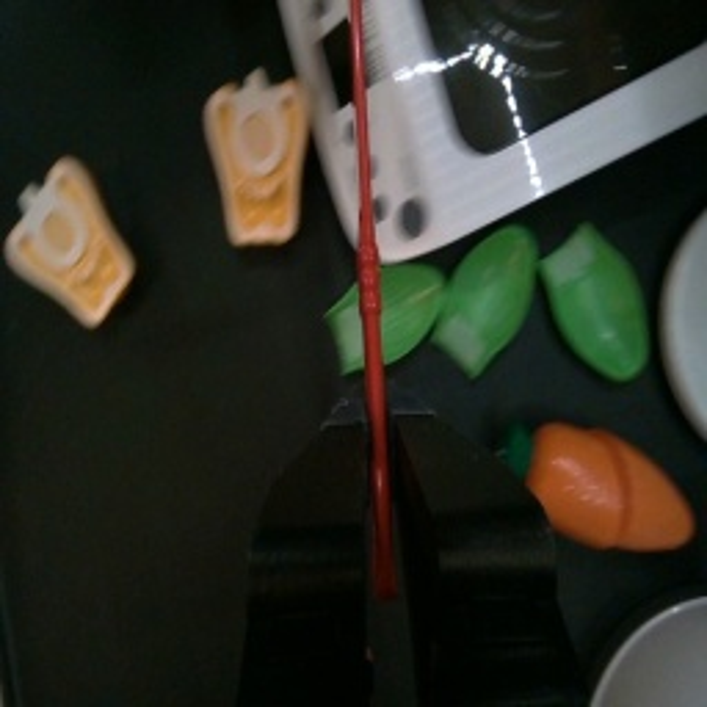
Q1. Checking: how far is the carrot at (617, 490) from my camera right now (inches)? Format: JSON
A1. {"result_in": 7.4}

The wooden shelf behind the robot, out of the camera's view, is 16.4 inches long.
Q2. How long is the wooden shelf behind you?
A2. The wooden shelf is 16.4 inches long.

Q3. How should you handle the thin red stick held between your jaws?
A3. Keep a steady, gentle grip on it so that it doesn't slip or bend.

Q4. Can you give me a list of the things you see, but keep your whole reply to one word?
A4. Toys

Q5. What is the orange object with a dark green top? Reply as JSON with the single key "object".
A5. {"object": "toy carrot"}

